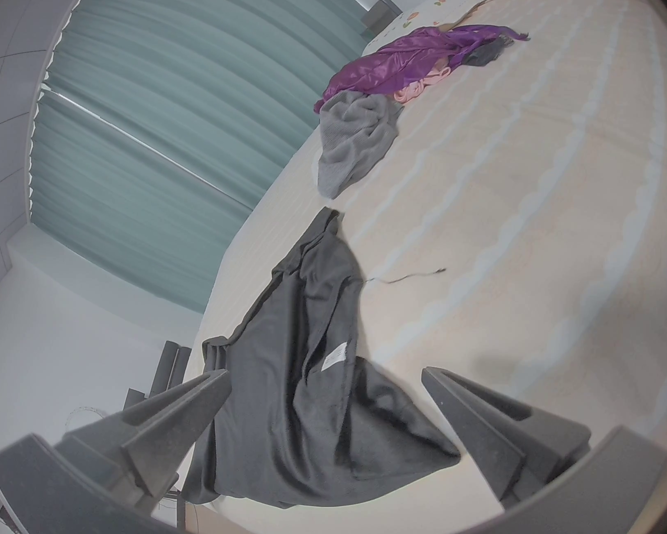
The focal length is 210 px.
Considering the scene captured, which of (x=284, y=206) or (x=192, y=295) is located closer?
(x=284, y=206)

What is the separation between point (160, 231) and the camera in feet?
5.13

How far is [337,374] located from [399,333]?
64 millimetres

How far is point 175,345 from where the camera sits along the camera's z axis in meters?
1.91

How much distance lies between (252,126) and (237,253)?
37.25 inches

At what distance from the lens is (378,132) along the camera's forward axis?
0.31 metres

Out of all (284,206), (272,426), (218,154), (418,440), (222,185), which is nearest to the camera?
(418,440)

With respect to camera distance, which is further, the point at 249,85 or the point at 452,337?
the point at 249,85

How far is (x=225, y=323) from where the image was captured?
0.58 m

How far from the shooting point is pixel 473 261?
14.9 centimetres

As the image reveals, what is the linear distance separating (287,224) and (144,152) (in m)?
1.63

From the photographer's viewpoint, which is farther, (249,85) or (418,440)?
(249,85)

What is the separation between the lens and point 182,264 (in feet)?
6.01

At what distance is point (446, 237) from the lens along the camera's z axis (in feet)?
0.58

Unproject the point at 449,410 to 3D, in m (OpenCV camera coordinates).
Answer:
(0.046, 0.056, 0.068)

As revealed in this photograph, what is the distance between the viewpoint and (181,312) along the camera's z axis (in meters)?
2.18

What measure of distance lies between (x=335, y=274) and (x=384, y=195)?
0.409 feet

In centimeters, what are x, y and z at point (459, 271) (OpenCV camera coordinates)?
(10.0, 0.3, 15.5)

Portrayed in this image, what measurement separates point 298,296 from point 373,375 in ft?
0.57

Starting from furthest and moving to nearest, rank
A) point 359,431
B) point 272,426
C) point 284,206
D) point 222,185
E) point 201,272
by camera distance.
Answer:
point 201,272 → point 222,185 → point 284,206 → point 272,426 → point 359,431

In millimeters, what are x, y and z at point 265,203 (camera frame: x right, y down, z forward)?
(-357, -335, 1059)

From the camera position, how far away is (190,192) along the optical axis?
1433 mm

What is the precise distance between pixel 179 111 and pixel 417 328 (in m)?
1.82
